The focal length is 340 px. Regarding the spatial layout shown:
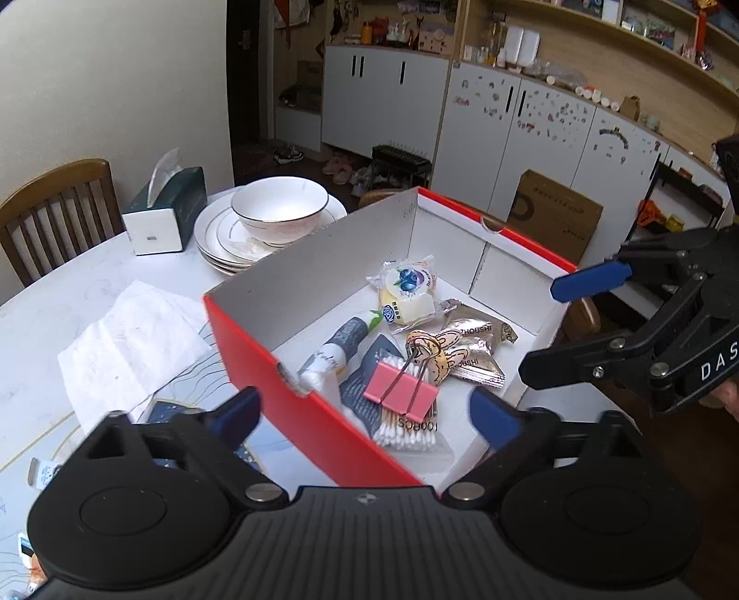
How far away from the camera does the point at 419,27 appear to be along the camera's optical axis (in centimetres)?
172.1

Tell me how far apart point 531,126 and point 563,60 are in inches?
20.23

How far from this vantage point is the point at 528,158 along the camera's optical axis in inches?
60.71

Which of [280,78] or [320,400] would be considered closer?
[320,400]

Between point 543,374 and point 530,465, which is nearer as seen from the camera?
point 530,465

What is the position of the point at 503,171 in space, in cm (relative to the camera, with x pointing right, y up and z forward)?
(74.6, 73.8, 167.8)

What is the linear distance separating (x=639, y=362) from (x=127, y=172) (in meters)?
1.299

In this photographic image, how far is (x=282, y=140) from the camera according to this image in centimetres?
278.3

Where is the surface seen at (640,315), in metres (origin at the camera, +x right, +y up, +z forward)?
(1.499, -0.043, 1.459)

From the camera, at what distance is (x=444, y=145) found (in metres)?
1.835

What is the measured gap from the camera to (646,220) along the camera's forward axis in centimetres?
117.0

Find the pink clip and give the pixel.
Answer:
[400,392]

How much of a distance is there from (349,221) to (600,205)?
5.242ft

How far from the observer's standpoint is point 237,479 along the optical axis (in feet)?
0.203

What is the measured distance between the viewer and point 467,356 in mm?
317

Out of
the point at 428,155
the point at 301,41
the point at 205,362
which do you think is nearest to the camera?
the point at 205,362

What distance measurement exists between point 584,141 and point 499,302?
1.502 metres

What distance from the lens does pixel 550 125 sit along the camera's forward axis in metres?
1.370
